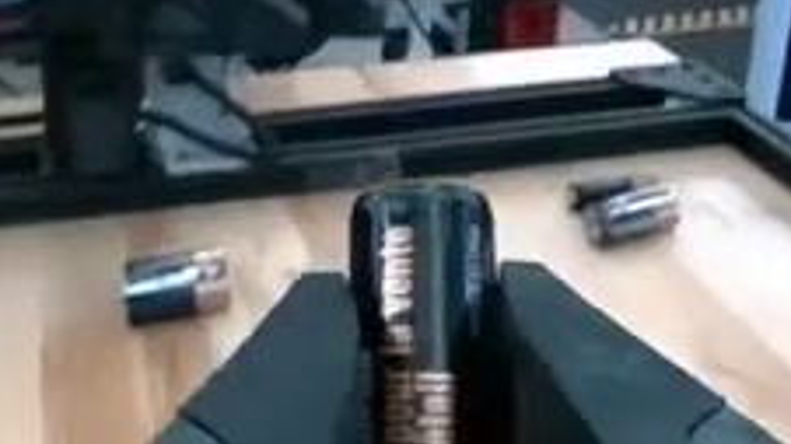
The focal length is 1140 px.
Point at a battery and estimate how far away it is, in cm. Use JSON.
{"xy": [176, 281], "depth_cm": 51.5}
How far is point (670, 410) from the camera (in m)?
0.07
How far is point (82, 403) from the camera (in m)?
0.46
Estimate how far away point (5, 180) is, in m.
0.61
